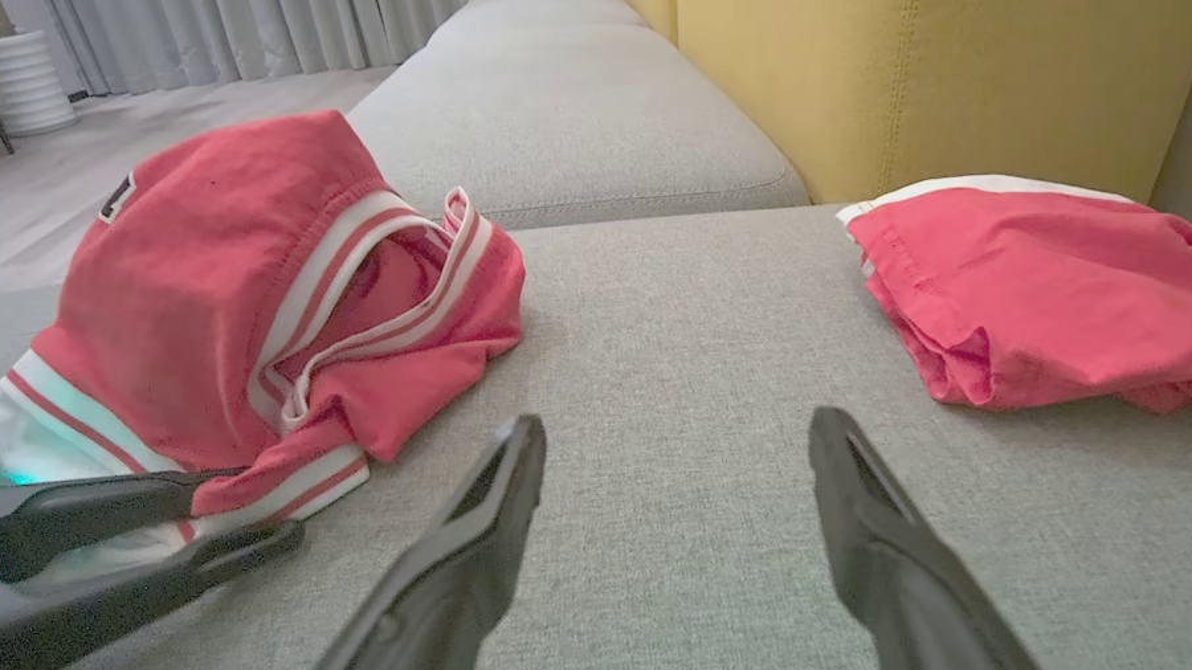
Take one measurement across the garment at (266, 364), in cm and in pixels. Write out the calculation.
Actual size ~ 12.6 cm
Opposite edges: (109, 201), (368, 470)
Size in pixels = sqrt((368 - 109)**2 + (470 - 201)**2) = 373 px
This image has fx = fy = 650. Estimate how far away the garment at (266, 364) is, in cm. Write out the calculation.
Distance = focal length * actual size / size in pixels = 650 * 12.6 / 373 = 22.0 cm
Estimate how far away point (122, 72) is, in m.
3.221
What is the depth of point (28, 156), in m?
2.324
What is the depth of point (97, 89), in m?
3.246
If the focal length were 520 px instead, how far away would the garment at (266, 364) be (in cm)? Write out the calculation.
Distance = focal length * actual size / size in pixels = 520 * 12.6 / 373 = 17.6 cm
